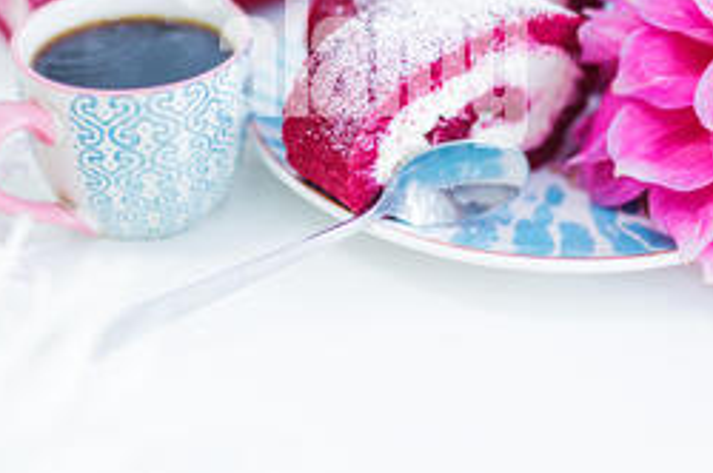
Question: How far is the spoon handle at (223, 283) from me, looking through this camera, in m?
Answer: Around 0.492m

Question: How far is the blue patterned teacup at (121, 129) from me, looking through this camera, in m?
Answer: Around 0.508m

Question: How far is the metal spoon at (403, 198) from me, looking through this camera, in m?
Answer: Around 0.526m

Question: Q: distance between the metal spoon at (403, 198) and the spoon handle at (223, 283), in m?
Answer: Around 0.064m

